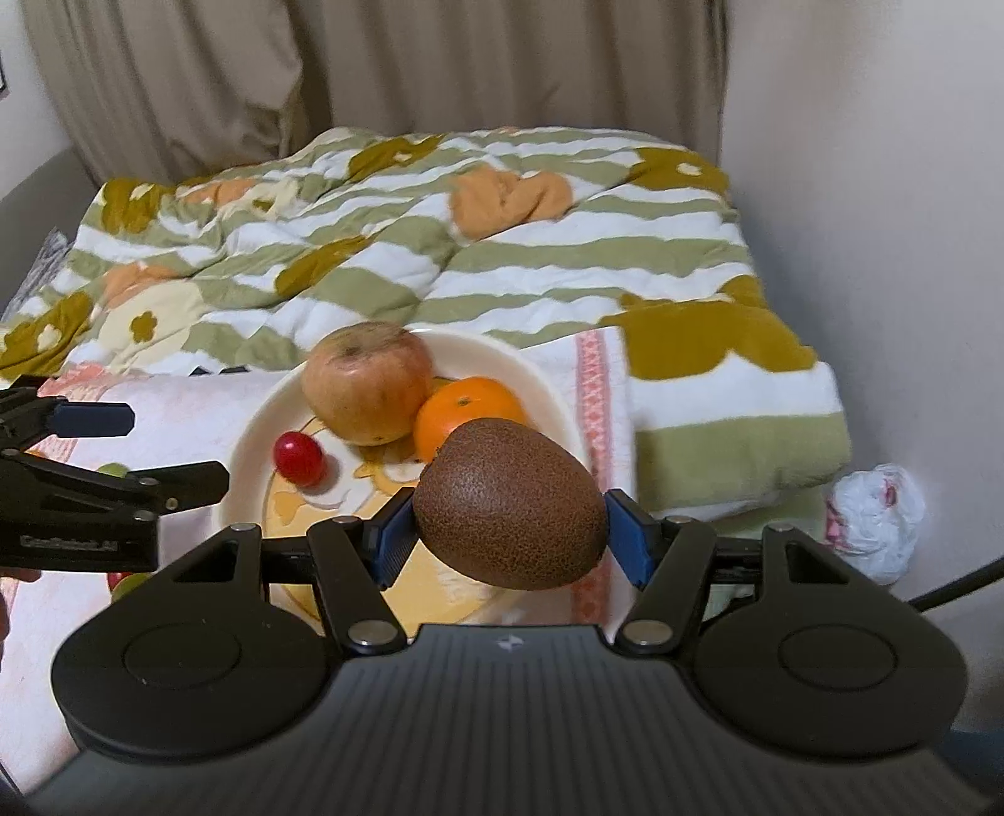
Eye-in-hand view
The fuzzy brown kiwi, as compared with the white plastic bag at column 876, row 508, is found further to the left in the image.
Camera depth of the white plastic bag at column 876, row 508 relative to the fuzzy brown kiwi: farther.
